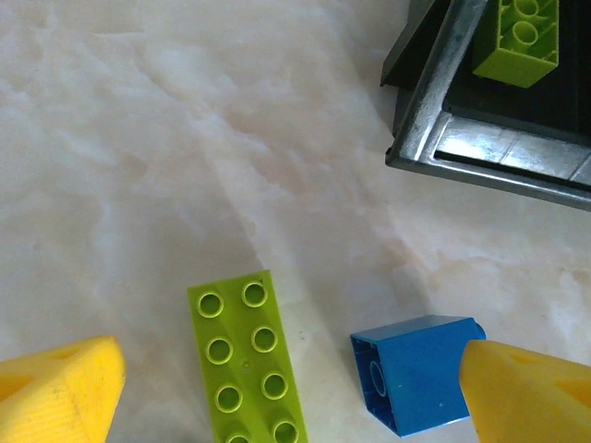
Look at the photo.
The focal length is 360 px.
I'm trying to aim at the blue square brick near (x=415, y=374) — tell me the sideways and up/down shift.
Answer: Right by 42 mm, down by 29 mm
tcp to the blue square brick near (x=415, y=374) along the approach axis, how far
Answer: About 20 mm
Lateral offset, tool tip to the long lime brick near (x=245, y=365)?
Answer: Left by 16 mm
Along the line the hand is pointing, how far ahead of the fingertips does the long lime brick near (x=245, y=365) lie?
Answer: About 23 mm
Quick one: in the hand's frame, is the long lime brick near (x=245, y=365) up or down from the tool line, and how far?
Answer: Down by 27 mm
